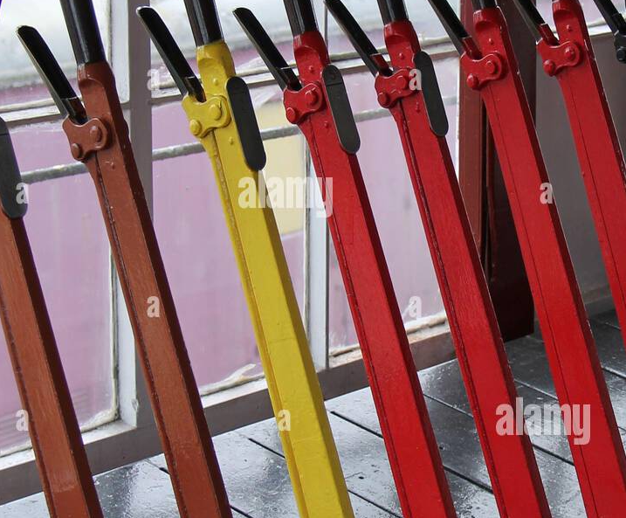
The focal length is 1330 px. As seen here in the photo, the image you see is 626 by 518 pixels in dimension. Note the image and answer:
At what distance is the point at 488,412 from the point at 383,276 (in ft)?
1.05

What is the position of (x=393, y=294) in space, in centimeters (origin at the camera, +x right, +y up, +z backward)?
(12, -5, -202)

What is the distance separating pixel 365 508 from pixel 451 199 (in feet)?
3.86

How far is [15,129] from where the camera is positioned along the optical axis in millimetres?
3491

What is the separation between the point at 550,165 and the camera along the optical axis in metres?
4.63

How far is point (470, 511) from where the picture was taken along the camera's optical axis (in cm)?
305

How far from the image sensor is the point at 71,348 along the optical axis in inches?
164

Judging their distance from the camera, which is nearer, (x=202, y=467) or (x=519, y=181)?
(x=202, y=467)

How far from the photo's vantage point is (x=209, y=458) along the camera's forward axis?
1810 mm

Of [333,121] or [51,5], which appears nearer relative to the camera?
[333,121]

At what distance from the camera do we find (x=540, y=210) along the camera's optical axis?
2206 mm

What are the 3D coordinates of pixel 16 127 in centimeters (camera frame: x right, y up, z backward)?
(-77, 34, -341)

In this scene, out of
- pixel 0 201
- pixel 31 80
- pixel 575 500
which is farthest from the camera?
pixel 31 80

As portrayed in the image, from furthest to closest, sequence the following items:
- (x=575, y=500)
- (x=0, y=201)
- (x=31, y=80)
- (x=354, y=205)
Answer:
1. (x=31, y=80)
2. (x=575, y=500)
3. (x=354, y=205)
4. (x=0, y=201)

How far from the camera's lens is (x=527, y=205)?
222 centimetres

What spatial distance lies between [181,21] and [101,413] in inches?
47.7

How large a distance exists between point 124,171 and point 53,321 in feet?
8.13

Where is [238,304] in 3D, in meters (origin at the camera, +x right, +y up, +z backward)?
(-0.27, -0.17, -4.87)

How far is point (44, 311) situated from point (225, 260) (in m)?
3.30

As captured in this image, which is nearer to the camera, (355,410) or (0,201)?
(0,201)

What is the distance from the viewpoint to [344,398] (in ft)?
12.3

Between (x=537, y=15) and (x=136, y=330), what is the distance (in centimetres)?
92

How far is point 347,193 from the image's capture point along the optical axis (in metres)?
1.97
